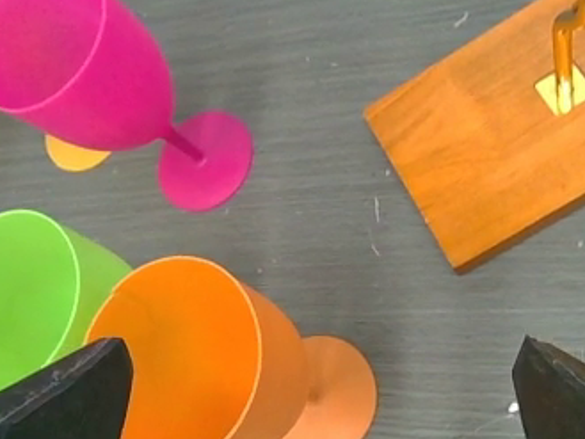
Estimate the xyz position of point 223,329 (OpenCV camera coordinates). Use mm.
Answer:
(-33, 53, 334)

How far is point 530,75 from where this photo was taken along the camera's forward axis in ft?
1.32

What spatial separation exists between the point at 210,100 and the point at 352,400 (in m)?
0.24

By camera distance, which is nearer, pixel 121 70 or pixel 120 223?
pixel 121 70

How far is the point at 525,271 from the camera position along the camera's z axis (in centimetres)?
38.9

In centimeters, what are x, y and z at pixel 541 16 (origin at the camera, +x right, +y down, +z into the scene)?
(14.7, -11.9, 41.2)

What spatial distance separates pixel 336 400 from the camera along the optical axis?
1.330ft

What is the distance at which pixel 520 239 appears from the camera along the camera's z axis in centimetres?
38.8

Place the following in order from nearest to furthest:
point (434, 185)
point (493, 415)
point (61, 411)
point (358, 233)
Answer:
point (61, 411), point (493, 415), point (434, 185), point (358, 233)

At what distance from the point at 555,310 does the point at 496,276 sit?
0.04 metres

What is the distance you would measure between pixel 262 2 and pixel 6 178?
0.24 meters

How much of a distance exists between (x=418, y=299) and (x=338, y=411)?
0.08 metres

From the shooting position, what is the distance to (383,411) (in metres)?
0.40

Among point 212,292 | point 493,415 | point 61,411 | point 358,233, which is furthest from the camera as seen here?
point 358,233

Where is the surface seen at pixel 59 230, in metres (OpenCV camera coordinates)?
(-0.103, 0.005, 0.315)

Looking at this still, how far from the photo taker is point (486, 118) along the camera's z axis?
0.41m

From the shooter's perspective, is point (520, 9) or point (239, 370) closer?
point (239, 370)

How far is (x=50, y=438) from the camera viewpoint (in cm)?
10.9

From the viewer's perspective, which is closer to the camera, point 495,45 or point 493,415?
point 493,415

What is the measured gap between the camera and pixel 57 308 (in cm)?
37.6

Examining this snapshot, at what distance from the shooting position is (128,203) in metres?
0.51

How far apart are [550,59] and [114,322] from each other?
0.28m

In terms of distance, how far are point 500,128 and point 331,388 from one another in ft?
0.59
